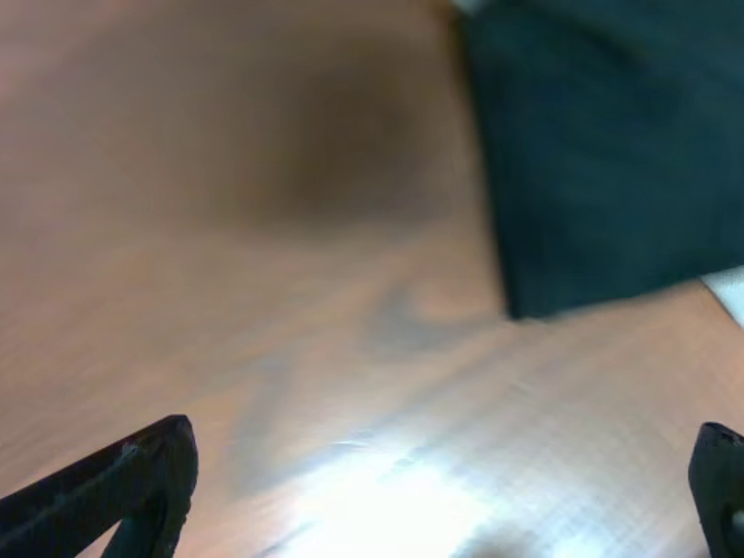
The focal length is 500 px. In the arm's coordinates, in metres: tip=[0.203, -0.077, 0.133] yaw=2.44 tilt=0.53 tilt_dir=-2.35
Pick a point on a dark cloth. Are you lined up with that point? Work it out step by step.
Dark cloth: at (712, 129)
Going straight down, the gripper lands at: (430, 380)
Gap right in the picture ~ 0.127 m
Gap up in the picture ~ 0.115 m
Picture right, in the arm's axes = (cos(yaw), sin(yaw)) = (cos(2.44), sin(2.44)) = (-0.764, 0.645)
Picture up, in the arm's axes = (-sin(yaw), cos(yaw)) = (-0.645, -0.764)
Move = gap right * picture right + gap up * picture up = 0.127 * (-0.764, 0.645) + 0.115 * (-0.645, -0.764) = (-0.171, -0.006) m
Goal = tip + move = (0.203, -0.077) + (-0.171, -0.006) = (0.032, -0.083) m
Length of the move = sqrt((-0.171)**2 + (-0.006)**2) = 0.171 m
Lined up (within 0.02 m)? 0.171 >= 0.02, so no
